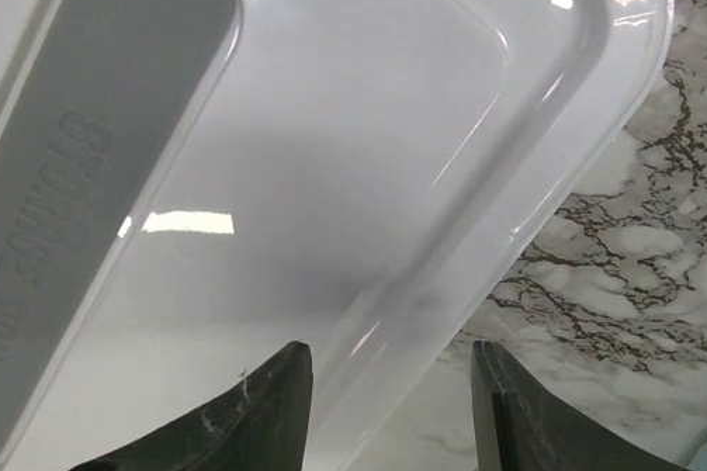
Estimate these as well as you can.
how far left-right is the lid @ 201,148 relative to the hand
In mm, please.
left: 48 mm
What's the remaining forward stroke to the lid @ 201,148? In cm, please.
~4 cm
